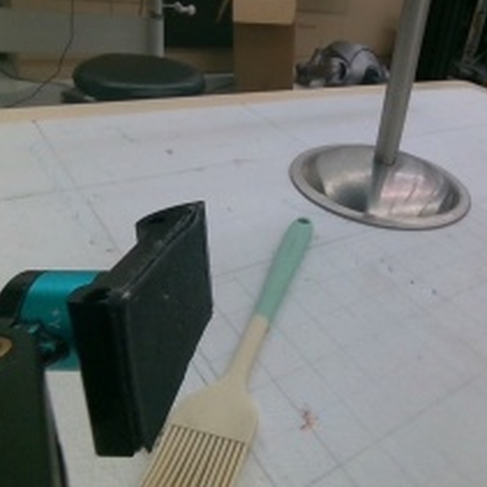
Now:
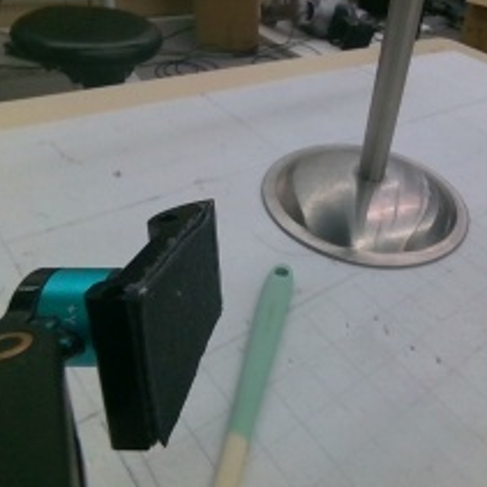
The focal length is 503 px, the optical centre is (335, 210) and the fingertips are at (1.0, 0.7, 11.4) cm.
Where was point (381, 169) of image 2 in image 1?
[394, 155]
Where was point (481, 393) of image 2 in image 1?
[469, 315]
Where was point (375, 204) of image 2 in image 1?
[390, 185]
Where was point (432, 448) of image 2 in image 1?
[422, 346]
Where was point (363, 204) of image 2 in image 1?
[378, 182]
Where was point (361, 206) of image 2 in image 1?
[376, 184]
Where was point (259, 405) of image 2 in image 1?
[279, 303]
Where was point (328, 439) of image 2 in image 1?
[335, 331]
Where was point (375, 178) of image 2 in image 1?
[388, 162]
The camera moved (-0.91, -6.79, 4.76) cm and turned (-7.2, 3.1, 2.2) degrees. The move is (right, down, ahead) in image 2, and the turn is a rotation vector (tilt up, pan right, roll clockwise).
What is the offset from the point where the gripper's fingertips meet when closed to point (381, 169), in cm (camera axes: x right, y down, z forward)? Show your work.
Same point in image 1: (394, 155)
Lens distortion: small
Corrected for the turn = (394, 155) rotated by (7.2, -3.1, -2.2) degrees = (364, 88)
Shift in y = 88 - 169 = -81 px
Pixels from centre = 88 - 210 = -122 px
Depth = (focal length * move down - pixels from centre * move ahead) / shift = (503 * (-6.79) - (-122) * 4.76) / (-81) = (-3415.37 - (-580.72)) / (-81) = -2834.65 / (-81) = 35.0 cm
Right of the camera = (x - centre x) * depth / focal length = (381 - 335) * 35.0 / 503 = 3.2 cm
Down from the camera = (y - centre y) * depth / focal length = (169 - 210) * 35.0 / 503 = -2.9 cm
From the fingertips = (right, down, depth) - fingertips = (3.2, -2.9, 35.0) - (1.0, 0.7, 11.4) = (2.2, -3.6, 23.6) cm
Between the fingers? no
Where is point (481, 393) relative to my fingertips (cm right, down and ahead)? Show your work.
Same point in image 1: (469, 315)
Lens distortion: small
Corrected for the turn = (469, 315) rotated by (7.2, -3.1, -2.2) degrees = (441, 245)
Shift in y = 245 - 393 = -148 px
Pixels from centre = 245 - 210 = 35 px
Depth = (focal length * move down - pixels from centre * move ahead) / shift = (503 * (-6.79) - 35 * 4.76) / (-148) = (-3415.37 - 166.6) / (-148) = -3581.97 / (-148) = 24.2 cm
Right of the camera = (x - centre x) * depth / focal length = (481 - 335) * 24.2 / 503 = 7.0 cm
Down from the camera = (y - centre y) * depth / focal length = (393 - 210) * 24.2 / 503 = 8.8 cm
From the fingertips = (right, down, depth) - fingertips = (7.0, 8.8, 24.2) - (1.0, 0.7, 11.4) = (6.0, 8.1, 12.8) cm
Between the fingers? no
